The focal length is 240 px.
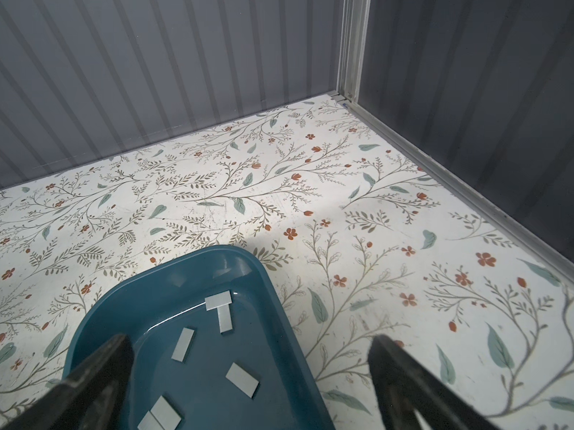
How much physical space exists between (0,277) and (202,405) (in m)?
0.348

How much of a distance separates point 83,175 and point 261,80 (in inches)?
16.33

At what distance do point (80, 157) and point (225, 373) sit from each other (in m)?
0.552

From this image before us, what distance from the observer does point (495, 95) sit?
340 millimetres

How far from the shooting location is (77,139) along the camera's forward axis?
1.503ft

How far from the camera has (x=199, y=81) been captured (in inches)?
18.97

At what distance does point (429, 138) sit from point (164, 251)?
455mm

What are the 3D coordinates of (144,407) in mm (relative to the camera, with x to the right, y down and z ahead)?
(-121, 153, 194)

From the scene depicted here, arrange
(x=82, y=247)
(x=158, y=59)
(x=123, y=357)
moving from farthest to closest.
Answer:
(x=158, y=59)
(x=82, y=247)
(x=123, y=357)

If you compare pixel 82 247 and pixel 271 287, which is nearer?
pixel 271 287

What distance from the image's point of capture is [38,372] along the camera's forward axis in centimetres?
21.4

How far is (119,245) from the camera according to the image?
31.3cm

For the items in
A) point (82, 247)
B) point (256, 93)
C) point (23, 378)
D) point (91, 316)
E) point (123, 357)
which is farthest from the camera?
point (256, 93)

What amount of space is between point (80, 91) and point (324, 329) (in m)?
0.564

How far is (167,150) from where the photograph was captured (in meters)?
0.467

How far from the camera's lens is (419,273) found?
272mm

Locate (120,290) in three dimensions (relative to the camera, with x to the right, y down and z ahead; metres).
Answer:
(-0.148, 0.063, 0.199)

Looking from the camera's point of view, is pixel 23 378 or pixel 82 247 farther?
pixel 82 247

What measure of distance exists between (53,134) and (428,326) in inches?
26.89

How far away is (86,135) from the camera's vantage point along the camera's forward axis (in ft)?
1.511

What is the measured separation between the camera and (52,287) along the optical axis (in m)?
0.275

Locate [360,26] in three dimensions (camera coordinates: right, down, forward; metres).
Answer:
(0.144, -0.357, 0.511)

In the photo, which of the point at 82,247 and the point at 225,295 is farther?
the point at 82,247
